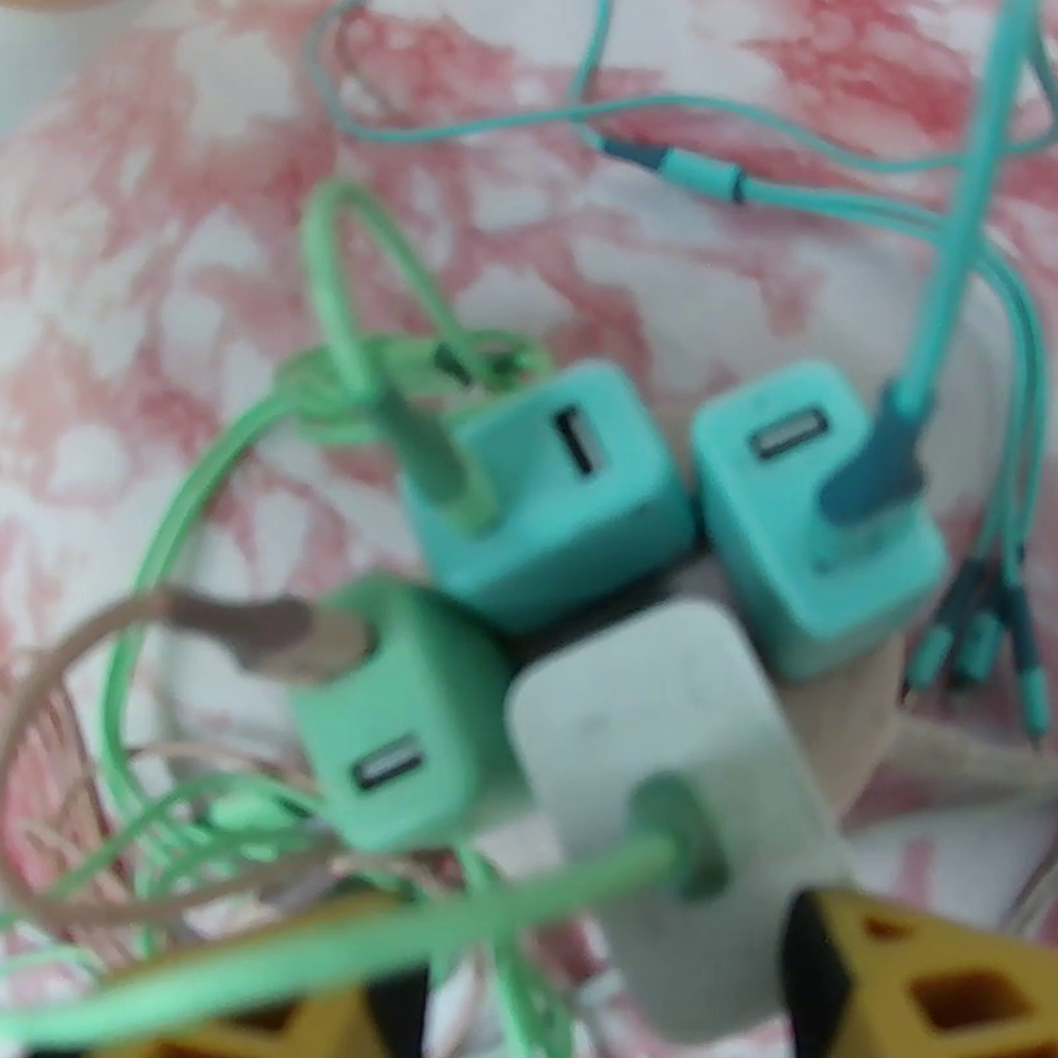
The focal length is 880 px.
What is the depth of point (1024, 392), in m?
0.192
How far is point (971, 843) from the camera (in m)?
0.166
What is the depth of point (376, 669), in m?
0.123
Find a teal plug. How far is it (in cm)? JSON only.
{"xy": [599, 510], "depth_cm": 12.5}
